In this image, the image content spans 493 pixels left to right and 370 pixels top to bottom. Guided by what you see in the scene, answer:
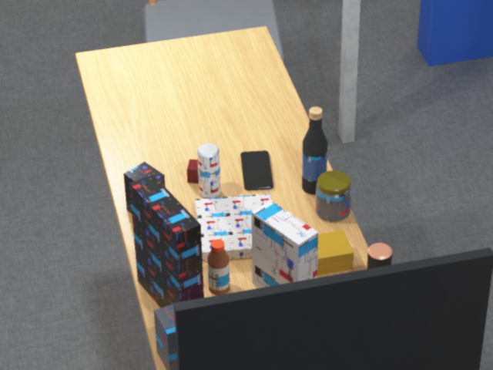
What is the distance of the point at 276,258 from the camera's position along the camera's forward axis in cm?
304.8

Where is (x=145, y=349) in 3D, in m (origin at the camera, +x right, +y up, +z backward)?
(-0.299, -0.485, -4.155)

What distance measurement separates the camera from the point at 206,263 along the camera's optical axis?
10.600 ft

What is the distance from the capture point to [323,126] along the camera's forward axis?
16.383ft

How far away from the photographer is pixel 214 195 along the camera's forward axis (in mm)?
3401

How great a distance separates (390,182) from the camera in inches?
186.78

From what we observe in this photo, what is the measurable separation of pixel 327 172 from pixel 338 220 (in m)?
0.116

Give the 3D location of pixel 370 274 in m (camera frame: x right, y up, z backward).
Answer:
(0.213, -0.153, -2.425)

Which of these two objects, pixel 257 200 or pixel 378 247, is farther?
pixel 257 200

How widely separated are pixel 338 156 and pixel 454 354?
2300 mm

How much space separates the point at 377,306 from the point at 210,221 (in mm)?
897

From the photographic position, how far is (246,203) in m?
3.351

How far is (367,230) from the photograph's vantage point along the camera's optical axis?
455.3 centimetres

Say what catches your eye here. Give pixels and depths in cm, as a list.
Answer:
- bottle (218, 268): 309.7 cm

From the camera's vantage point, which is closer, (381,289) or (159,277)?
(381,289)

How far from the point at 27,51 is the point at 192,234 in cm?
266.1

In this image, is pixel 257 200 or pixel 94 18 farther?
pixel 94 18

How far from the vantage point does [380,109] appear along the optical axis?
16.614ft
